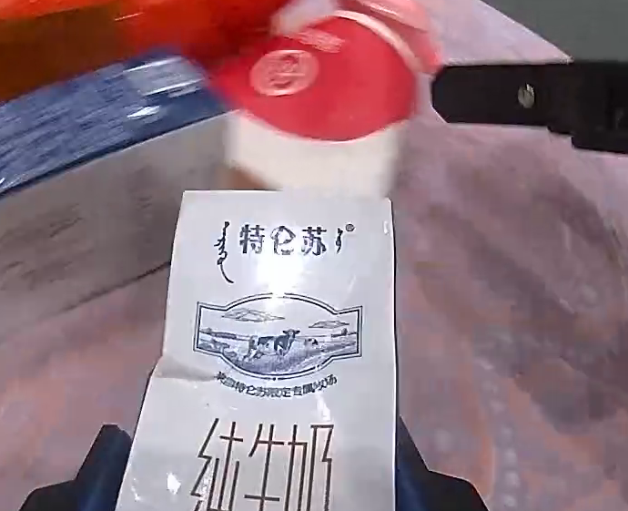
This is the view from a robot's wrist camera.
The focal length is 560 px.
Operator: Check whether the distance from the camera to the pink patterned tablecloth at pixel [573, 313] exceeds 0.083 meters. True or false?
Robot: true
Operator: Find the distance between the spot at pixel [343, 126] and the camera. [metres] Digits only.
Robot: 0.180
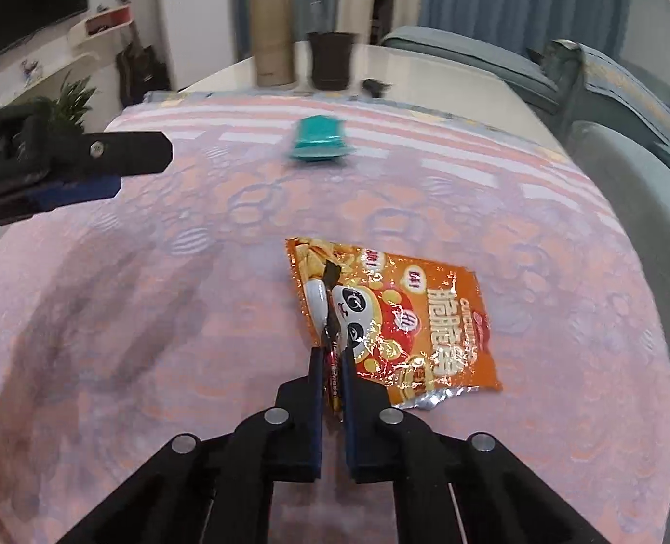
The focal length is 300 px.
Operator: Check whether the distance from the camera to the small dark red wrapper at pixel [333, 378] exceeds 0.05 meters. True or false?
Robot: true
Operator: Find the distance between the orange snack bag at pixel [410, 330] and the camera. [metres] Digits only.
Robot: 0.133
